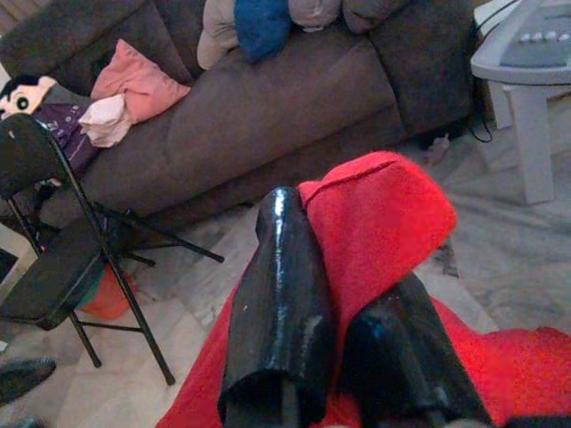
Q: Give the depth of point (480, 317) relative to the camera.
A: Point (480, 317) sits about 28.3 inches away.
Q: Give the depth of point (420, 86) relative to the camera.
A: Point (420, 86) sits about 34.2 inches away.
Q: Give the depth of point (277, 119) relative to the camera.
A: Point (277, 119) sits about 36.3 inches away.
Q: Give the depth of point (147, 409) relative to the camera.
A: Point (147, 409) sits about 37.5 inches away.
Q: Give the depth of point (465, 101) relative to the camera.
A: Point (465, 101) sits about 35.1 inches away.
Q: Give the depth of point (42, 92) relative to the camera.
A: Point (42, 92) sits about 53.0 inches away.
